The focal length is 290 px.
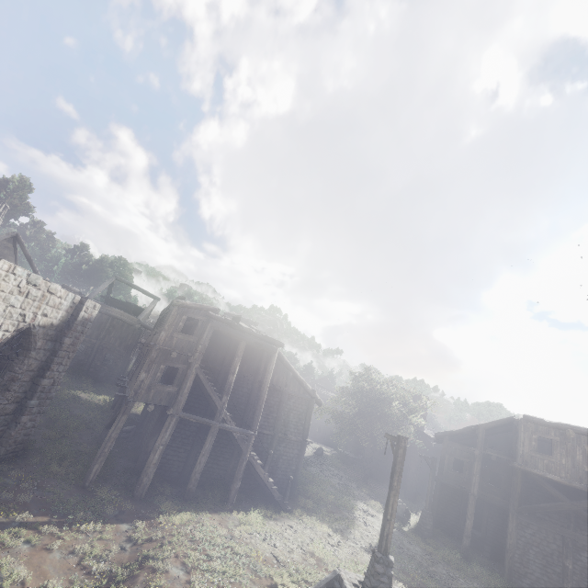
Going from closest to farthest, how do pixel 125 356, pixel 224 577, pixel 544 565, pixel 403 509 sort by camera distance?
pixel 224 577 < pixel 544 565 < pixel 403 509 < pixel 125 356

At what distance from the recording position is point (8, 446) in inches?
500

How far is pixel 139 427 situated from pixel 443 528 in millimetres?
24909

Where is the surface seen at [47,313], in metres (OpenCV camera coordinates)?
(-10.87, 0.87, 12.95)

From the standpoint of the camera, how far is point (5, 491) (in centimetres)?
1116

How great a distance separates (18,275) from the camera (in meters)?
10.7

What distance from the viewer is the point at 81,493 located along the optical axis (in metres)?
12.8

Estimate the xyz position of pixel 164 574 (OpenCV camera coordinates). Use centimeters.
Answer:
(-422, 917, 960)

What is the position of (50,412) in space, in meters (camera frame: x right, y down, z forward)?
(-14.61, 7.15, 17.67)

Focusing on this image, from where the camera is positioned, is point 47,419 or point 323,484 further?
point 323,484

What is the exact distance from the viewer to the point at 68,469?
45.1ft

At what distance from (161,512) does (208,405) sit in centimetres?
576

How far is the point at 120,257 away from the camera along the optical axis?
229 feet

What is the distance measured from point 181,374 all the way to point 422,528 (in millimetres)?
20190

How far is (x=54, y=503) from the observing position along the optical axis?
11.5 metres

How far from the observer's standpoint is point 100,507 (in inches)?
478

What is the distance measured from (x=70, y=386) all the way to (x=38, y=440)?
25.5 ft

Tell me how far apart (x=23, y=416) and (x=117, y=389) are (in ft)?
43.7

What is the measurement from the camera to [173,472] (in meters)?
16.8

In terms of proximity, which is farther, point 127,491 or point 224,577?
point 127,491

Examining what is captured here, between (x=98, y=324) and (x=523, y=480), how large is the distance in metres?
33.6

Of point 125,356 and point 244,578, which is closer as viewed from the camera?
point 244,578

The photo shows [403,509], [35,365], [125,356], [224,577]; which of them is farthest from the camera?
[125,356]
